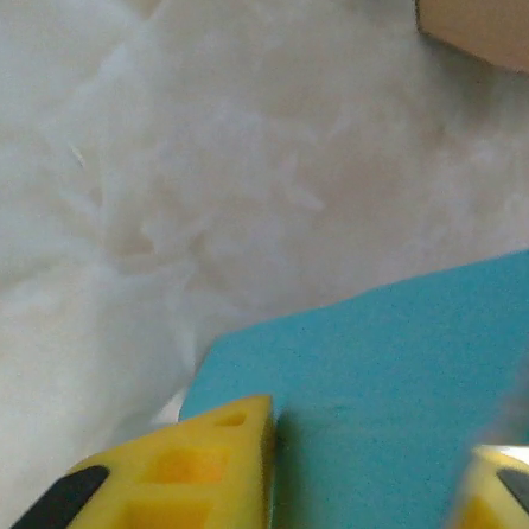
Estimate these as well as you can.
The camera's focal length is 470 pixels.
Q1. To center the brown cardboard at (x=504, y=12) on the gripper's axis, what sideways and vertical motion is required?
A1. 11.1 cm to the right; 7.8 cm up

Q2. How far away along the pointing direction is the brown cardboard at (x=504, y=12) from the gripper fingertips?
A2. 21.8 cm

